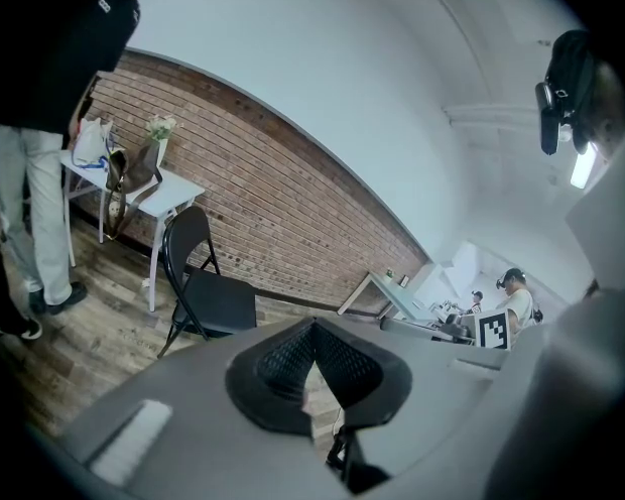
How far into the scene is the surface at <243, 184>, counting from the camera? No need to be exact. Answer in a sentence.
From the viewpoint of this photo, the surface at <243, 184> is 1.0 meters away.
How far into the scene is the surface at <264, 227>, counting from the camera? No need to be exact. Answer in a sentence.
From the viewpoint of this photo, the surface at <264, 227> is 1.2 meters away.
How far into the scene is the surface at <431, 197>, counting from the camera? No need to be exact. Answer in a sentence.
From the viewpoint of this photo, the surface at <431, 197> is 1.4 meters away.
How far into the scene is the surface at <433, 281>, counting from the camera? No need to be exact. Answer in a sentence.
From the viewpoint of this photo, the surface at <433, 281> is 2.5 meters away.
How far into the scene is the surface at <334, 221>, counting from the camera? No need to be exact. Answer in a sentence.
From the viewpoint of this photo, the surface at <334, 221> is 1.3 meters away.
